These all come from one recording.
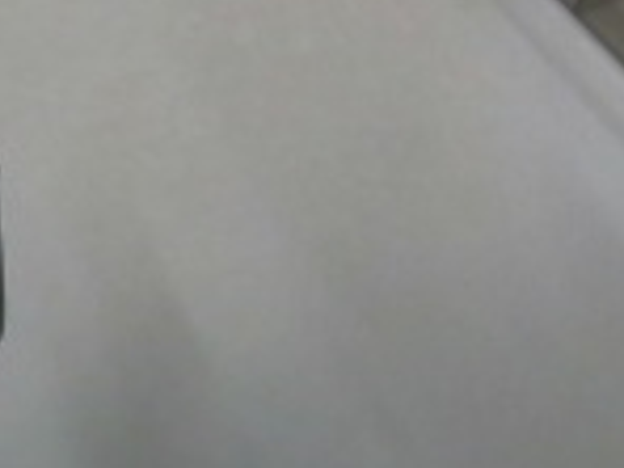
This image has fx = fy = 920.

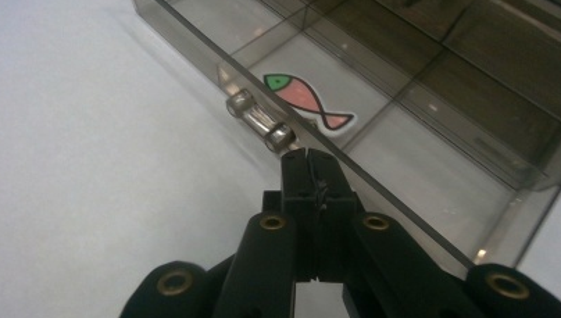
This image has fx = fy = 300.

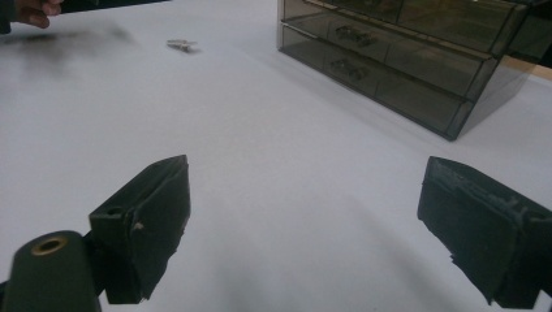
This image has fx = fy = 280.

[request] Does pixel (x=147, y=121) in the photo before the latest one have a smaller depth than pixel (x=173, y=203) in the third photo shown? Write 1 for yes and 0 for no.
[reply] 0
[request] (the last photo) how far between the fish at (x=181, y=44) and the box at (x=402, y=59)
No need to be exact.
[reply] approximately 0.26 meters
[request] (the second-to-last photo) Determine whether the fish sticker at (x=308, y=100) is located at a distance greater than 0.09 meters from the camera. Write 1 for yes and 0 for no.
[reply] 1
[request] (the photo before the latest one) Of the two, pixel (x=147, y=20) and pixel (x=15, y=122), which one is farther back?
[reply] pixel (x=147, y=20)
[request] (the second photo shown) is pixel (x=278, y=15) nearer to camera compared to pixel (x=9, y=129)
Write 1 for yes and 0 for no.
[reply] 0
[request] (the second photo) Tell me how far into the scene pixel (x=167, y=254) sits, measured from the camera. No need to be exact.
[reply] approximately 0.12 meters
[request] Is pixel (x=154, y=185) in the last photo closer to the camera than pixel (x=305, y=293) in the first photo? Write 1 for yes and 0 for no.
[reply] 1
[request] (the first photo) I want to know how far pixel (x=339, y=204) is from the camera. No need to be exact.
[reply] approximately 0.17 meters
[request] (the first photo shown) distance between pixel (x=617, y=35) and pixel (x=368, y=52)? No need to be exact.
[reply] approximately 0.05 meters
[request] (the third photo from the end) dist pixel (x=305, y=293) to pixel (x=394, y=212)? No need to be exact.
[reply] approximately 0.02 meters
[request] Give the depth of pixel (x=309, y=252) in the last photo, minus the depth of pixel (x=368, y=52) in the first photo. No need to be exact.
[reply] -0.03 meters
